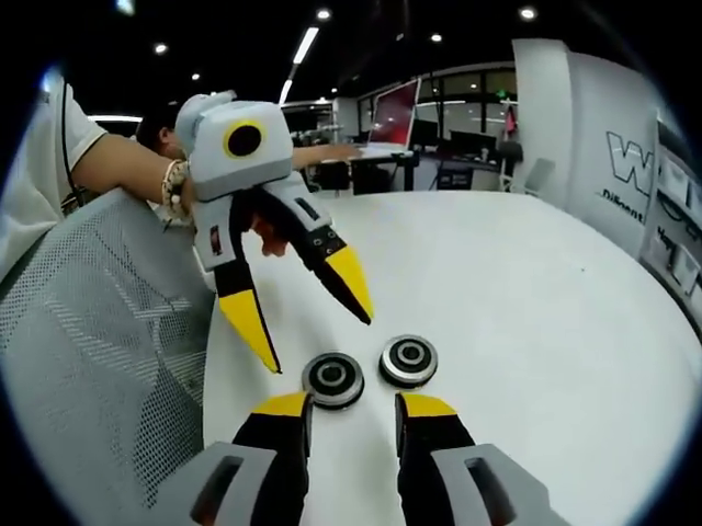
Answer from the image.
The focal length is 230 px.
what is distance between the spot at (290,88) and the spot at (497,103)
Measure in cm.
390.5 centimeters

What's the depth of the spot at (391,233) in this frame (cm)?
37.8 centimeters

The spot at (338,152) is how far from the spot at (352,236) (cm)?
33.6 centimeters

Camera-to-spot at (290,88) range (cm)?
345.6 centimeters

